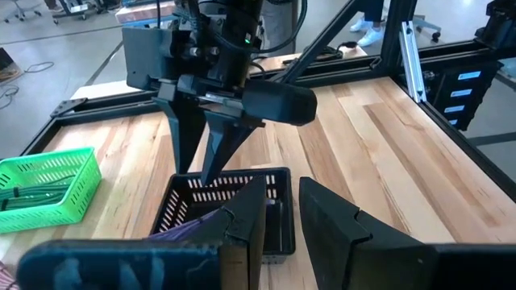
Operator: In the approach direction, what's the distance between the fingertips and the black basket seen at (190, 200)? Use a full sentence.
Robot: For the fingertips to be even with the black basket seen at (190, 200), the arm must advance 0.221 metres.
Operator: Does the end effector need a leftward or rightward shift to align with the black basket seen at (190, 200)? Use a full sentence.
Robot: Relative to the gripper, the black basket seen at (190, 200) is on the left.
